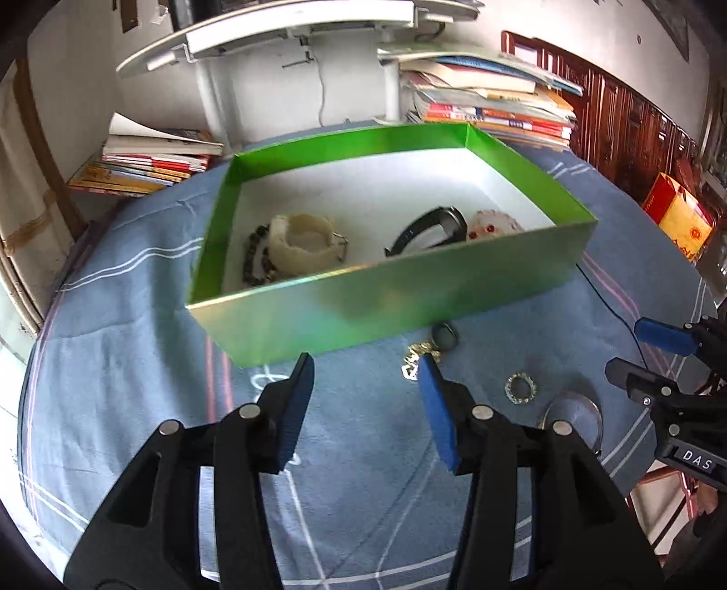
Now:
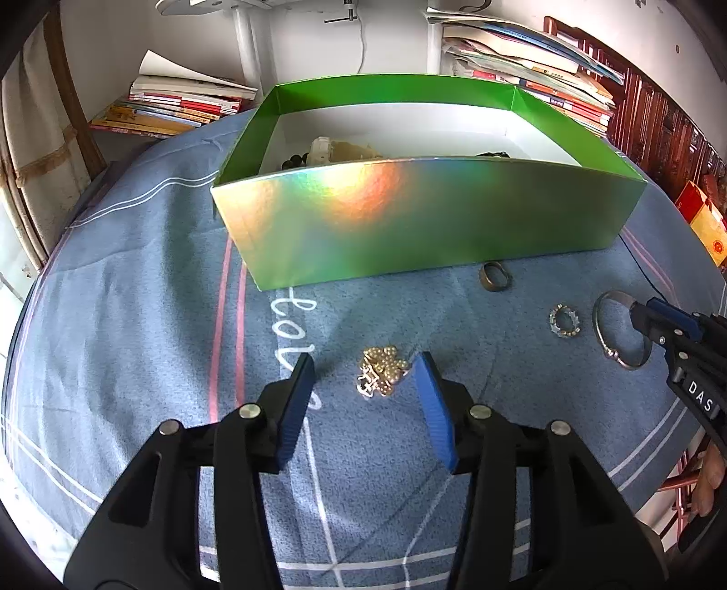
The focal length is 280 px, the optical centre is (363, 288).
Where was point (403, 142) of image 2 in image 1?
[361, 198]
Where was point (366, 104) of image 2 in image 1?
[323, 164]
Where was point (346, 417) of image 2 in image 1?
[319, 469]
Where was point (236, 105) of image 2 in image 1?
[205, 162]
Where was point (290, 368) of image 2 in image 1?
hidden
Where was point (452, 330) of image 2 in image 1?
[403, 392]
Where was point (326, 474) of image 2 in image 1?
[309, 513]
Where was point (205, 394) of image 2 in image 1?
hidden
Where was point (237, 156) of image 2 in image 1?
[207, 261]
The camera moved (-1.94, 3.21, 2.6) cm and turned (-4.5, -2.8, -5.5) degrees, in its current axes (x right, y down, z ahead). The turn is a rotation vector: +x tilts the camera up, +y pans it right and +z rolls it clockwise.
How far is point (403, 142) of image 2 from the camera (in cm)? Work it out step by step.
Same point in image 1: (361, 198)
Lens distortion: too large to triangulate
Depth: about 26.1 cm
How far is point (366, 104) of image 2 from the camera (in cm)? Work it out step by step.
Same point in image 1: (323, 164)
Lens distortion: too large to triangulate
Depth: about 24.5 cm
